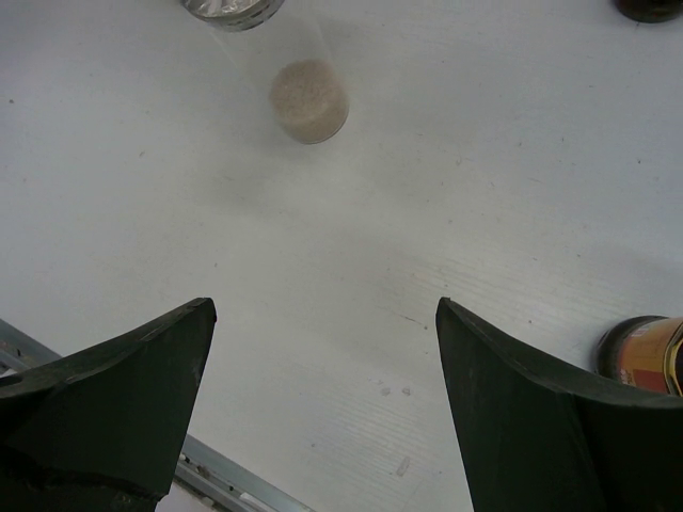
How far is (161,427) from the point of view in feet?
0.352

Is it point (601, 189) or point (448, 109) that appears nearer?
point (601, 189)

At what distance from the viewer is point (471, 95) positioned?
0.338 m

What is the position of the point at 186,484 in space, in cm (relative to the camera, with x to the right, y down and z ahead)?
(-12.5, 17.8, 33.1)

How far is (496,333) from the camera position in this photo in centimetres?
11.0

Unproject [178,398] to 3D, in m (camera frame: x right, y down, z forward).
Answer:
(-0.047, 0.039, 0.119)

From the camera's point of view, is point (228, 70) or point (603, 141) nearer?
point (603, 141)

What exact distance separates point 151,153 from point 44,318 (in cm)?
18.9

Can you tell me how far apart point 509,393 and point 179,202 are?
0.359m

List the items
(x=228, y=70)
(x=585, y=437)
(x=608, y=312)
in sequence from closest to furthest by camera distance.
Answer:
(x=585, y=437), (x=608, y=312), (x=228, y=70)

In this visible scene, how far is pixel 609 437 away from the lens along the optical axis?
5.6 centimetres

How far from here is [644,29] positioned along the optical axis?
31.5 centimetres

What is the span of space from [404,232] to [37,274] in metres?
0.360

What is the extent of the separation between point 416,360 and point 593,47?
278 mm

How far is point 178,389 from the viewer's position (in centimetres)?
11.9

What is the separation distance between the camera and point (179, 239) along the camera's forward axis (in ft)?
1.234

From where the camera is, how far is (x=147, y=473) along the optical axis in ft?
0.329

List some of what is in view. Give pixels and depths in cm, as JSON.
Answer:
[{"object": "red-lidded jar", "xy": [640, 352], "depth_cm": 21.2}]
